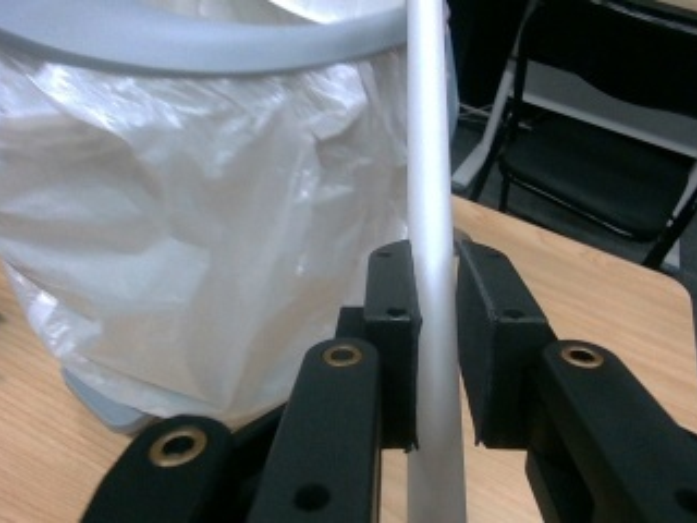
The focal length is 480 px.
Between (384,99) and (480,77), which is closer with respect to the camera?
(384,99)

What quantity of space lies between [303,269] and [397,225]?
0.253ft

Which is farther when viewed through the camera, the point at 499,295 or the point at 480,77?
the point at 480,77

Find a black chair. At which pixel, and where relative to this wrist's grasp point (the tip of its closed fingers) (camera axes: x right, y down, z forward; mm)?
(624, 153), offset (646, -267, 974)

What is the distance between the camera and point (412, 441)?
0.269ft

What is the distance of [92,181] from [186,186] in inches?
1.47

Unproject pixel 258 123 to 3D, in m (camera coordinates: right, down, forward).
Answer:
(-0.029, -0.046, 0.159)

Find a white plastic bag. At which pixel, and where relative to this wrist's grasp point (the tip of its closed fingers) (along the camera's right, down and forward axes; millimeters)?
[197, 197], offset (-69, -28, 54)

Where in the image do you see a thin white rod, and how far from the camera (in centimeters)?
(428,153), 12.2 centimeters

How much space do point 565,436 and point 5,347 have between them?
394 millimetres

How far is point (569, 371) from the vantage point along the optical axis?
65 millimetres

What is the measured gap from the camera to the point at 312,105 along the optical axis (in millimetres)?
168

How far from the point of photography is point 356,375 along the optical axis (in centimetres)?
6.6

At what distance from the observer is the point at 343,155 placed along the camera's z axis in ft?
0.623

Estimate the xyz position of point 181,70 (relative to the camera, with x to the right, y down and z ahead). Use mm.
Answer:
(-49, -57, 145)

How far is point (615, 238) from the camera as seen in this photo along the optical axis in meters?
1.553

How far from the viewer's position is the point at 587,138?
3.686ft

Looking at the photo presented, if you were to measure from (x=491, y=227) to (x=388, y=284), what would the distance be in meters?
0.460

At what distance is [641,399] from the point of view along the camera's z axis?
0.058 metres

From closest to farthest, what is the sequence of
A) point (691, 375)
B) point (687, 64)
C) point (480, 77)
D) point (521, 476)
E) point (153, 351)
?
1. point (153, 351)
2. point (521, 476)
3. point (691, 375)
4. point (687, 64)
5. point (480, 77)
